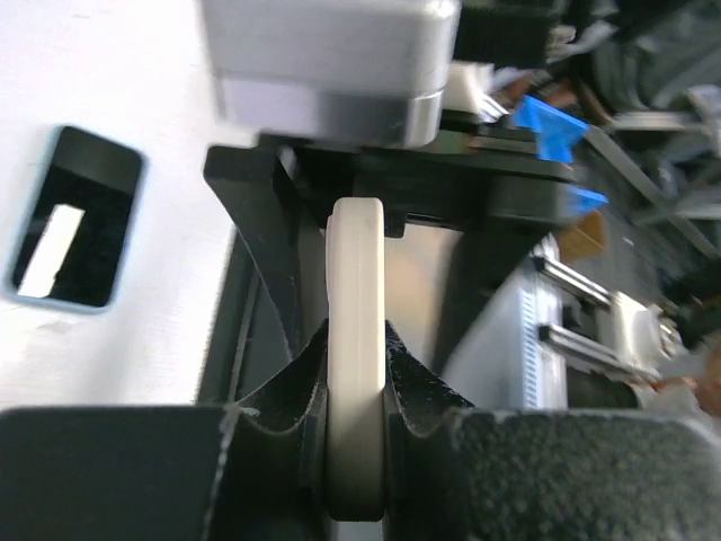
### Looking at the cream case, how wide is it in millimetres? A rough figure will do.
12 mm

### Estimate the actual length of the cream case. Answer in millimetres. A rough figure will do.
67 mm

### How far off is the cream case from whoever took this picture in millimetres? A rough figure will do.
94 mm

